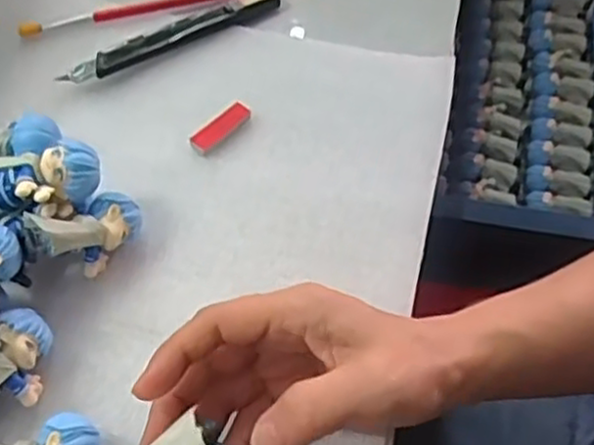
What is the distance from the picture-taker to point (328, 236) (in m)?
0.377

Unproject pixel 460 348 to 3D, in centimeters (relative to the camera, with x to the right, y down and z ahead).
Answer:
(6.5, 5.1, 29.6)

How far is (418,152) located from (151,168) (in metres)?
0.144

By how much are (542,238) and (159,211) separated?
0.325 m

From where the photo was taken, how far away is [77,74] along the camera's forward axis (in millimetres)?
420

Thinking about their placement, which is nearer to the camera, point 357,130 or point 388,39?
point 357,130

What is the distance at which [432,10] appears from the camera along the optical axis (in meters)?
0.478

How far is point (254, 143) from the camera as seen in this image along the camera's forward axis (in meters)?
0.410

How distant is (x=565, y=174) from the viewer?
2.338 ft

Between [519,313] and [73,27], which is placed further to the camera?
[73,27]

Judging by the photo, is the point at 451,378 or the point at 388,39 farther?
the point at 388,39

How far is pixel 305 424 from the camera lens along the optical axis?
251 millimetres

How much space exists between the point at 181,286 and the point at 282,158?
94mm

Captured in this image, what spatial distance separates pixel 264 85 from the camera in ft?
1.391

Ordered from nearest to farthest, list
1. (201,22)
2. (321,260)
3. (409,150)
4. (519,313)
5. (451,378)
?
1. (451,378)
2. (519,313)
3. (321,260)
4. (409,150)
5. (201,22)

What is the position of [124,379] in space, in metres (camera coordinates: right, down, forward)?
(-0.080, 0.073, 0.333)

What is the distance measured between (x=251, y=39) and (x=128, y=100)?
0.278ft

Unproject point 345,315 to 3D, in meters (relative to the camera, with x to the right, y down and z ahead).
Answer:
(0.019, 0.036, 0.287)

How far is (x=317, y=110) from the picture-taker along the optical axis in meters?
0.421

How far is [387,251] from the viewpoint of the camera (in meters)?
0.372

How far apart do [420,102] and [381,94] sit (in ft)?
0.074

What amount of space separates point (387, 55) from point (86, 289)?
0.223 metres

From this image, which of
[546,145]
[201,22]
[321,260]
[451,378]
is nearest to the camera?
[451,378]
